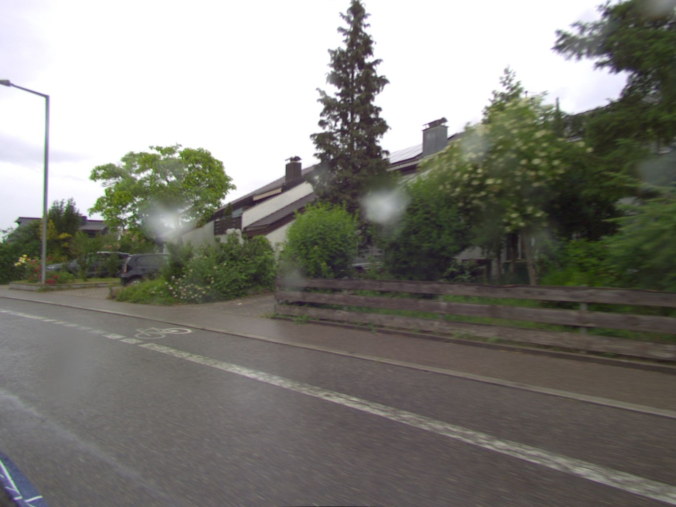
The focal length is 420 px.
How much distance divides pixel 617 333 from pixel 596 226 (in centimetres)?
587

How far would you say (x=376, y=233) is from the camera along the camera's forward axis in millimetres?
8833

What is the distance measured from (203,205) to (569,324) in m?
18.3

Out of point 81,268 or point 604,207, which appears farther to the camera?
point 81,268

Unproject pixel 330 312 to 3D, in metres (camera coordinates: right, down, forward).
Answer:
(-0.15, 1.10, 8.15)

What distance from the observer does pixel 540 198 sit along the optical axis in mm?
8315

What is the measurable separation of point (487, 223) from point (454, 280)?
2.45 metres

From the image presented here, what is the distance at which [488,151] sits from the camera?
25.1 ft

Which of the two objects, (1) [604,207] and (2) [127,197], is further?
(2) [127,197]

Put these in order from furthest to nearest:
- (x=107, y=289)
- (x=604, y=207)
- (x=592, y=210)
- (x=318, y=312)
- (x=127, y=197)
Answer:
(x=127, y=197)
(x=107, y=289)
(x=604, y=207)
(x=592, y=210)
(x=318, y=312)

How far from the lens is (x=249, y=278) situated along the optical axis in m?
13.5

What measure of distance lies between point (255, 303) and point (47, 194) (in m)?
12.7

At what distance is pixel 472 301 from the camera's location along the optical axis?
20.9 ft

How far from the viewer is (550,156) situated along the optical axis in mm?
7753

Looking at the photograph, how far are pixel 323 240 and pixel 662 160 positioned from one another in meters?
6.00

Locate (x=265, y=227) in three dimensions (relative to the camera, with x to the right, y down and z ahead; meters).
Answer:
(-3.47, -1.24, 20.26)

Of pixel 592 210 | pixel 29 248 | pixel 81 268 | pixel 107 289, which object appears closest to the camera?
pixel 592 210

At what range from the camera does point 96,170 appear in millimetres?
20842

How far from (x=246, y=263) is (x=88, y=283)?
1003cm

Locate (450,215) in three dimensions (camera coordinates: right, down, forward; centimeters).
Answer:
(211, -70, 795)

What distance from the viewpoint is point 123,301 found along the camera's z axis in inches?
528

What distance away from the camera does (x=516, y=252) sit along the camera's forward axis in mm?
11153

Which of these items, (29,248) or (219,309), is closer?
(219,309)
